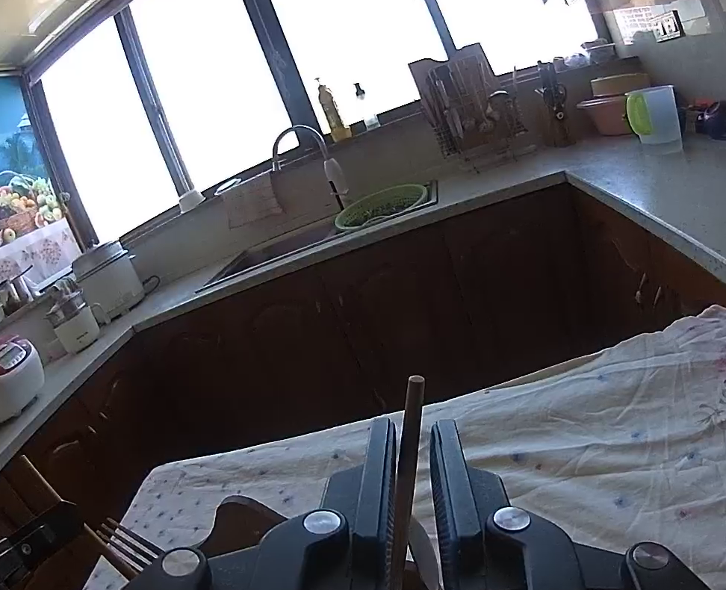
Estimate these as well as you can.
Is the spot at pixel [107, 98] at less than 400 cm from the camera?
yes
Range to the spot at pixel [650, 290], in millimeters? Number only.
694
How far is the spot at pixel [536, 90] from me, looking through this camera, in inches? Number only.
52.8
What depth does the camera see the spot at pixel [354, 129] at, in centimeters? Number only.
169.3
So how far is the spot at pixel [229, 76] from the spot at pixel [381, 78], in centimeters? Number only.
66.9
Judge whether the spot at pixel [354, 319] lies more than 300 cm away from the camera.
no
